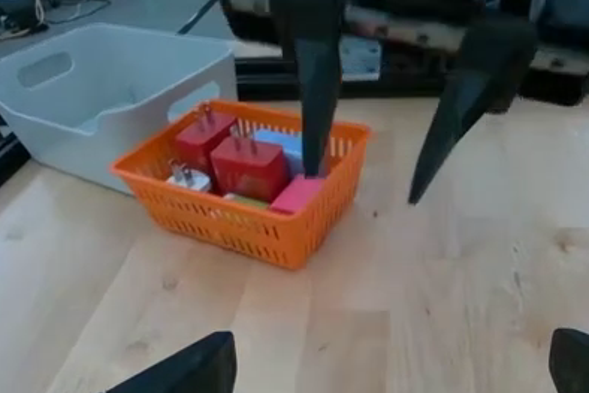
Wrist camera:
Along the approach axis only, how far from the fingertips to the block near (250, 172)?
22.8 cm

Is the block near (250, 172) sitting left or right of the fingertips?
Left

